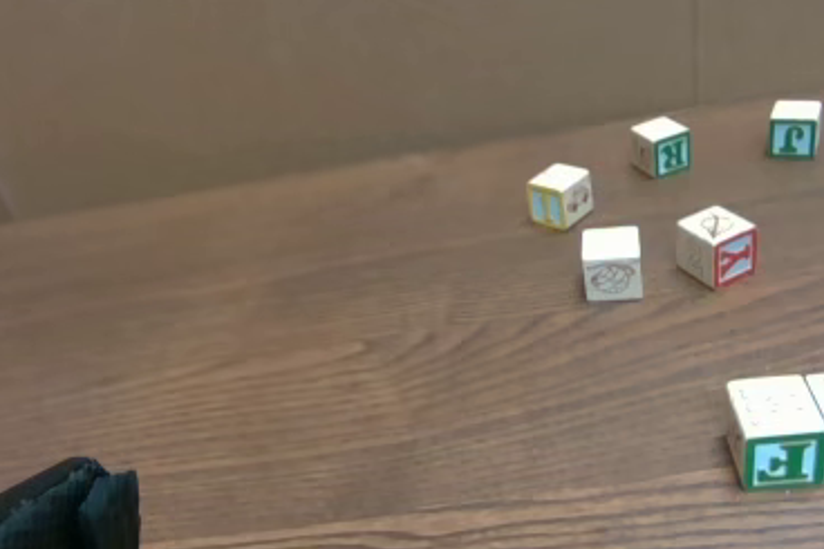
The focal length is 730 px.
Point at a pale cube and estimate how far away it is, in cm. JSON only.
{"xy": [778, 435], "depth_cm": 26.4}
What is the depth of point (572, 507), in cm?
28.8
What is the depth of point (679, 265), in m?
0.411
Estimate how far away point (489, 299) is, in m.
0.420
